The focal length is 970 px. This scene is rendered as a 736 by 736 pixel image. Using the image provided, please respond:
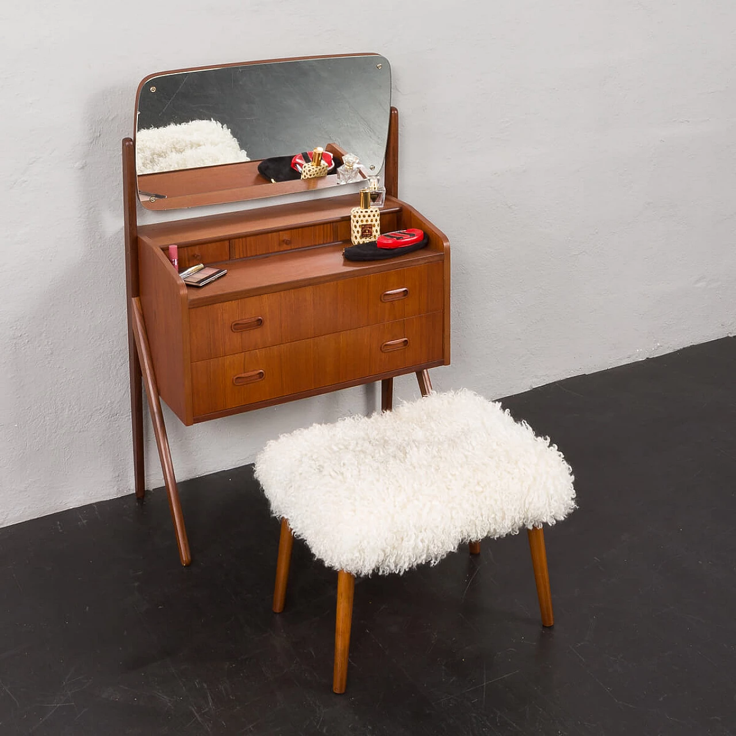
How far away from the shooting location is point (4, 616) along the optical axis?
8.17ft

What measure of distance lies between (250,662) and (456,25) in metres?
1.94

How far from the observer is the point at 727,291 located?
3.98 m

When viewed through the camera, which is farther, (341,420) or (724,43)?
(724,43)

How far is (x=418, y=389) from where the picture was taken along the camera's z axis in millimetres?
3377

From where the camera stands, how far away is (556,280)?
11.6 feet

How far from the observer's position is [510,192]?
3.29 metres

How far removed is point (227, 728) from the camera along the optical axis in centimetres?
212

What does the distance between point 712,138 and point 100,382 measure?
241 centimetres

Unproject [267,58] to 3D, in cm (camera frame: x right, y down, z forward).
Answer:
(-28, -86, 270)

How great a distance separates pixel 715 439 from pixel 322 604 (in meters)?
1.54

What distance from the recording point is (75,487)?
2939mm

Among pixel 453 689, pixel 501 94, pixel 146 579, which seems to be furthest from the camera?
pixel 501 94

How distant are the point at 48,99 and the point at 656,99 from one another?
2114 millimetres

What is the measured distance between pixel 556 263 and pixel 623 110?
0.57 metres

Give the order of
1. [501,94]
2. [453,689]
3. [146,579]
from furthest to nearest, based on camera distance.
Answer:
1. [501,94]
2. [146,579]
3. [453,689]

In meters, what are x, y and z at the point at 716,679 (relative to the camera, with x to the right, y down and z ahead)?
(0.80, 0.72, 2.25)

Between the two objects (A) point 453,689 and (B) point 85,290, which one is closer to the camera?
(A) point 453,689

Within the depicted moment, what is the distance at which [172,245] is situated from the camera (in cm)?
259

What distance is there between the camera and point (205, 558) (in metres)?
2.73

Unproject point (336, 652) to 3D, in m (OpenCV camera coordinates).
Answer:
(-0.07, 0.64, 2.18)

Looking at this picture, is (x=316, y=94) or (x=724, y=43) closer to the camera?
(x=316, y=94)

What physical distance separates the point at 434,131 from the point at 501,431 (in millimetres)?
1146
